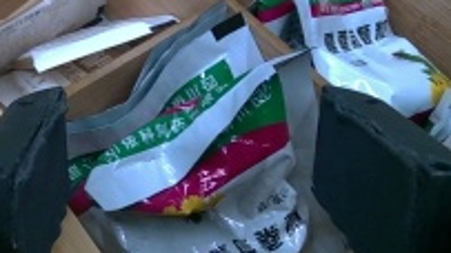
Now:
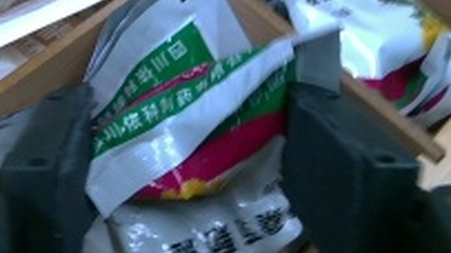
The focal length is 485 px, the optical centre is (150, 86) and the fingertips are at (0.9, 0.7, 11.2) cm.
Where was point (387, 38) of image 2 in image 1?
[399, 88]
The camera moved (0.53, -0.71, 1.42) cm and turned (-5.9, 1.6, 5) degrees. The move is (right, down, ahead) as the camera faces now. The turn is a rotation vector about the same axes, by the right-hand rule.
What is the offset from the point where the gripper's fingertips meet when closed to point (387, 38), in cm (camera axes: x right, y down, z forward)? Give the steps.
In image 1: (399, 88)
Lens distortion: small
With the camera's turn undone = (399, 88) rotated by (5.9, -1.6, -5) degrees = (381, 17)
Parallax in y = 17 − 38 = -21 px
Pixels from centre = 17 − 86 = -69 px
Depth = (focal length × move down − pixels from centre × move ahead) / parallax = (485 × (-0.71) − (-69) × 1.42) / (-21) = (-344.35 − (-97.98)) / (-21) = -246.37 / (-21) = 11.7 cm
Right of the camera = (x − centre x) × depth / focal length = (387 − 150) × 11.7 / 485 = 5.7 cm
Down from the camera = (y − centre y) × depth / focal length = (38 − 86) × 11.7 / 485 = -1.2 cm
Offset = (right, down, depth) − fingertips = (5.7, -1.2, 11.7) − (0.9, 0.7, 11.2) = (4.8, -1.9, 0.5) cm
Between the fingers? maybe
